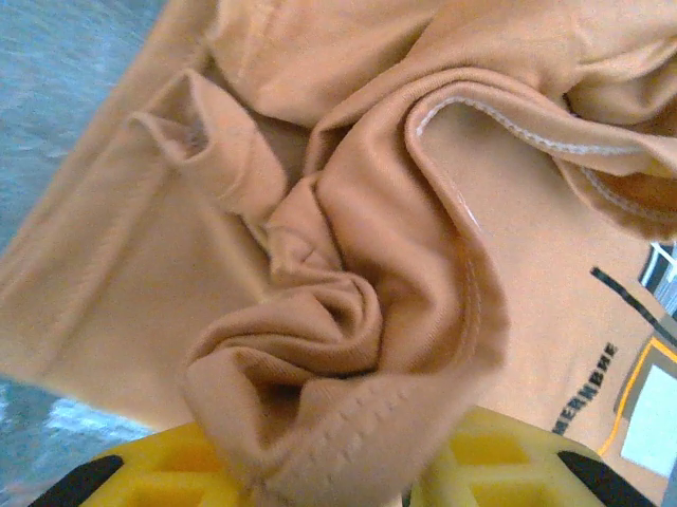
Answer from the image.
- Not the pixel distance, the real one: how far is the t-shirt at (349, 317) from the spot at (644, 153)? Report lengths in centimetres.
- I'd say 9.3 cm.
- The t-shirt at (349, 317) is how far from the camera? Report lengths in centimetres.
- About 8.3 cm from the camera.
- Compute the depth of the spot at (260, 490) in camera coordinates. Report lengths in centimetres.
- 5.9 cm from the camera.
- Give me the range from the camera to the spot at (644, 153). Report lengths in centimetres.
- Looks like 11.0 cm.
